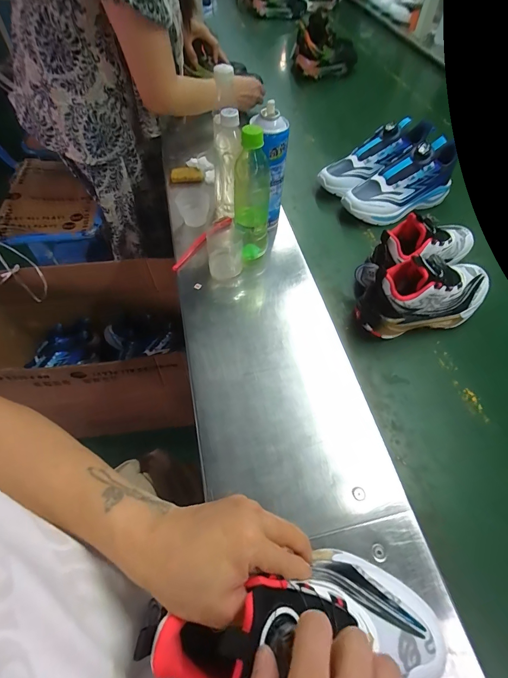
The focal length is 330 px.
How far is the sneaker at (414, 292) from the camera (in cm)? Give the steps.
Opposite edges: (355, 306), (489, 284)
Actual size across the line of sight ≈ 22.1 cm
Size in the image = √((489 - 355)² + (306 - 284)²) = 136 px
Depth = focal length · actual size / size in the image = 330 · 22.1 / 136 = 53.6 cm
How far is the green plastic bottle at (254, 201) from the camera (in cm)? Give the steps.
Opposite edges: (254, 125), (249, 262)
Actual size across the line of sight ≈ 22.5 cm
Size in the image = √((254 - 249)² + (262 - 125)²) = 137 px
Depth = focal length · actual size / size in the image = 330 · 22.5 / 137 = 54.2 cm
